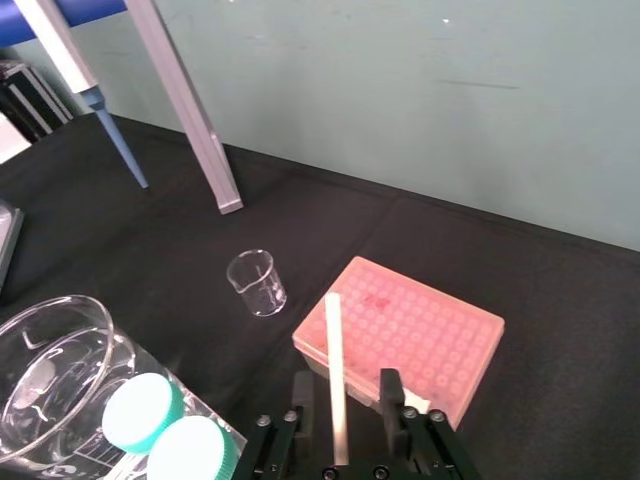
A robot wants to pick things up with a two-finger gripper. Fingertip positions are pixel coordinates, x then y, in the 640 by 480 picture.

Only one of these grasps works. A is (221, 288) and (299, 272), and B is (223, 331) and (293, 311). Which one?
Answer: A

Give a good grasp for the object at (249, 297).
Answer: [[229, 304], [291, 271]]

